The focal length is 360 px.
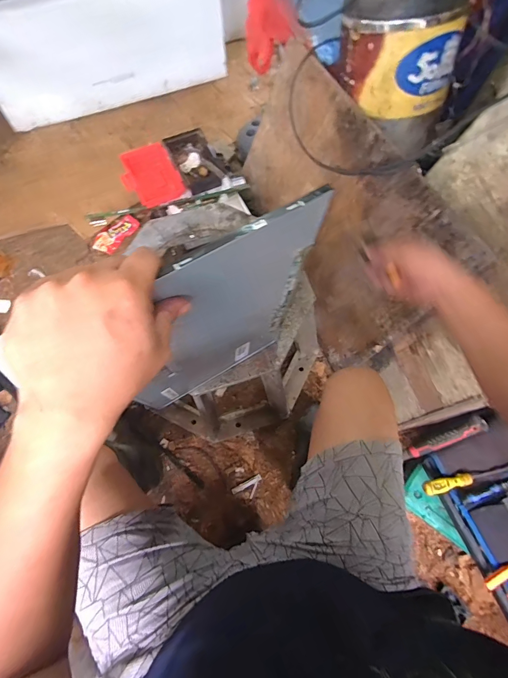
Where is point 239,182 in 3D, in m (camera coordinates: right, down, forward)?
(-0.045, -0.466, 1.077)

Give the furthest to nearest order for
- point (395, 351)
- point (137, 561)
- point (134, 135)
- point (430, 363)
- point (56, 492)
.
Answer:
point (134, 135), point (395, 351), point (430, 363), point (137, 561), point (56, 492)

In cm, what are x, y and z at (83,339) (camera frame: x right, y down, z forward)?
(-9.9, 0.0, 20.9)

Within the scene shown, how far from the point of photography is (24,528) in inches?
8.46

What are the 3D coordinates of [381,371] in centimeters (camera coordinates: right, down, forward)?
(31.9, 8.2, 90.6)

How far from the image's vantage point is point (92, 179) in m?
1.230

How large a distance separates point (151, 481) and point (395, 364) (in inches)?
24.69

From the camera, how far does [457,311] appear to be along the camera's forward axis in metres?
0.455

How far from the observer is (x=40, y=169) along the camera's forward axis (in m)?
1.191

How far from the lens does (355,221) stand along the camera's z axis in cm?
84.6

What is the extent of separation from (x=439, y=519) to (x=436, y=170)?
0.796 meters

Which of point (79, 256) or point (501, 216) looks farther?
point (79, 256)

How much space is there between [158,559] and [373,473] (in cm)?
30.2

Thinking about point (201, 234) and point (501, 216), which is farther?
point (201, 234)

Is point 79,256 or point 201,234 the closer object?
point 201,234

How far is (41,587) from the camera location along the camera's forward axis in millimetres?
228

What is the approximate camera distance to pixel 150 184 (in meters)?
1.045

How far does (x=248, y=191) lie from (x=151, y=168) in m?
0.297

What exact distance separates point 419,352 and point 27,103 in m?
1.452

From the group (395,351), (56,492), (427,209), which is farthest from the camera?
(395,351)

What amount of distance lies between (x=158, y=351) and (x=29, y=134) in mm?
1417

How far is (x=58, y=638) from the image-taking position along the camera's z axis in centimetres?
25.7

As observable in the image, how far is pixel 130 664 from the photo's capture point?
1.338ft
